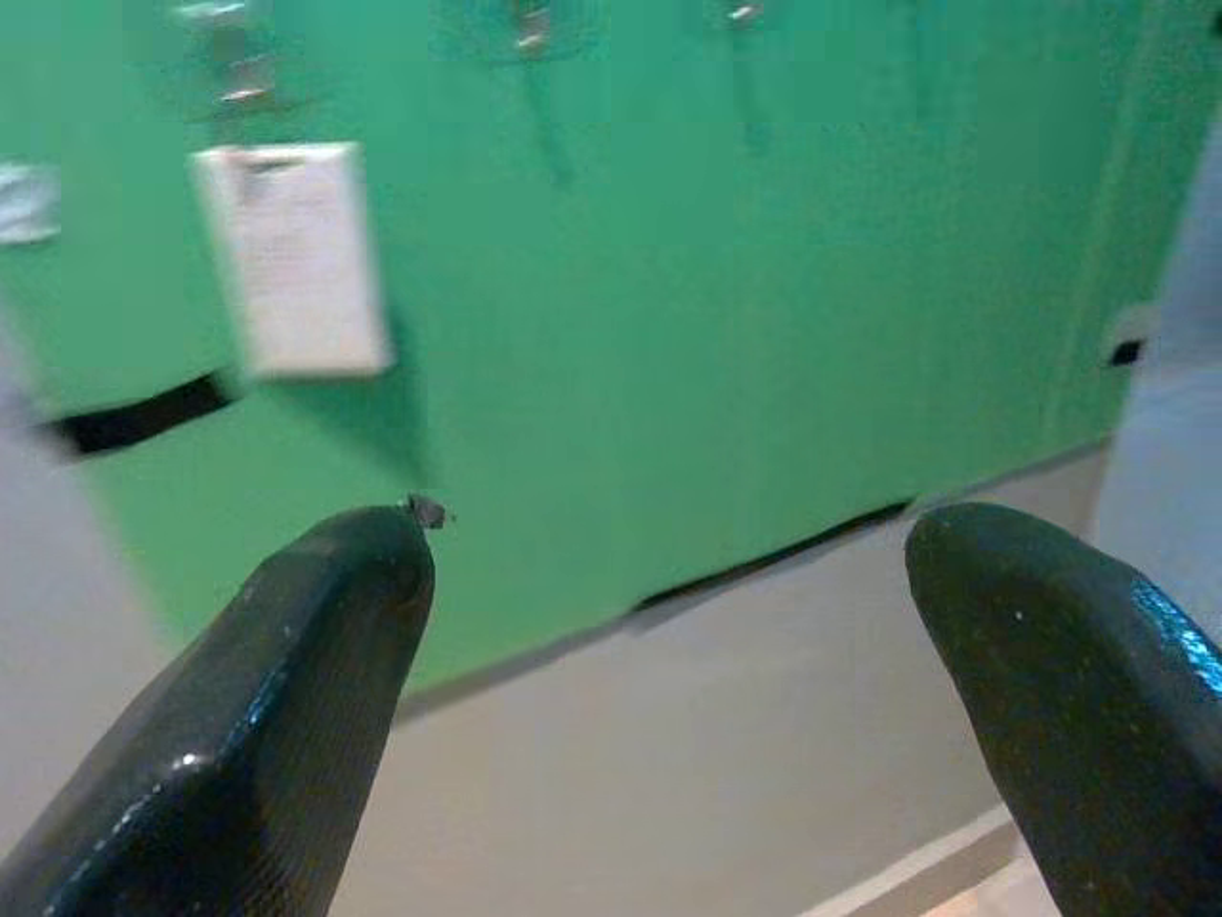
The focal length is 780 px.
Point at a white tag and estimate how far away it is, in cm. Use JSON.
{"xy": [287, 205], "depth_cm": 25.0}
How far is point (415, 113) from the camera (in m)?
0.261
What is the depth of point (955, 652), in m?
0.092
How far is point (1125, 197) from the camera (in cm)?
42.4
